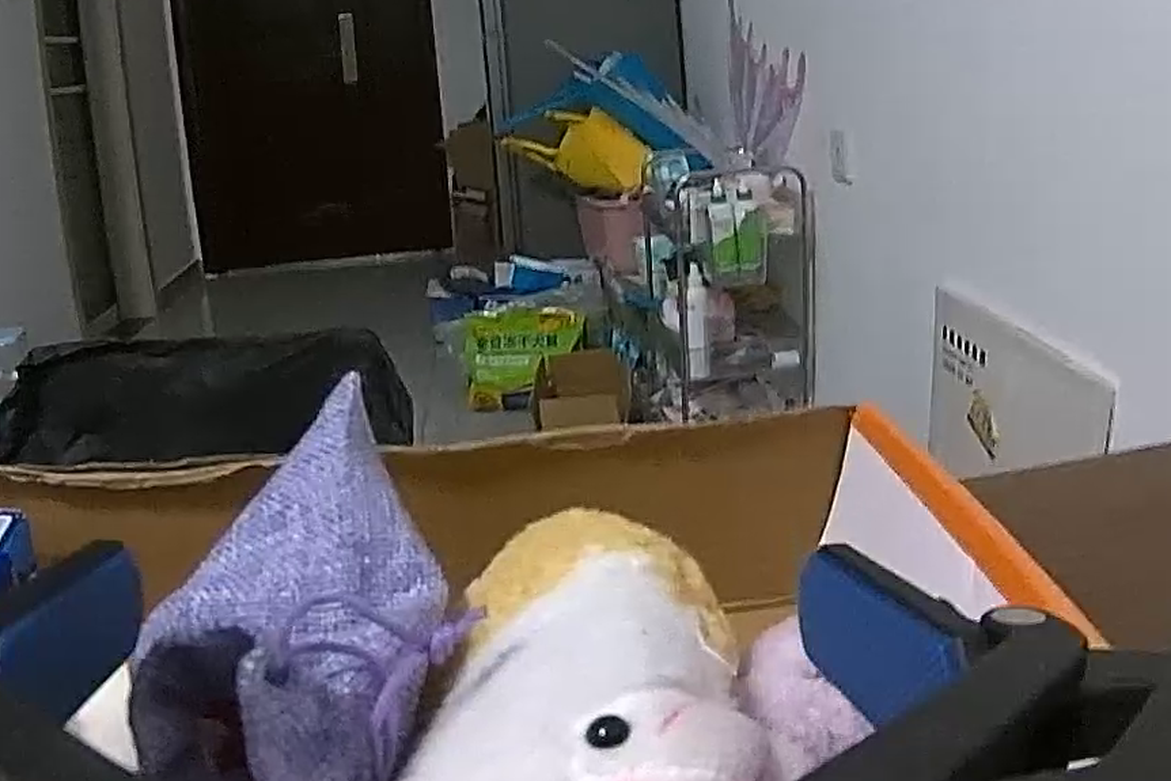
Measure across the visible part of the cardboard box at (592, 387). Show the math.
True size ~ 19.5 cm
Edges: (535, 393), (630, 384)
Size in pixels = sqrt((630 - 535)**2 + (393 - 384)**2) = 95 px
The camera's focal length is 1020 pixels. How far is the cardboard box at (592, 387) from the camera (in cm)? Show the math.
Distance from the camera = focal length * true size / size in pixels = 1020 * 19.5 / 95 = 209.4 cm
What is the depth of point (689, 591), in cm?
19.2
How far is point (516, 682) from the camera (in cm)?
15.5
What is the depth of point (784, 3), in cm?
181.2
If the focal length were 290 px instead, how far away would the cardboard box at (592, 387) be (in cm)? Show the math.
Distance from the camera = focal length * true size / size in pixels = 290 * 19.5 / 95 = 59.5 cm
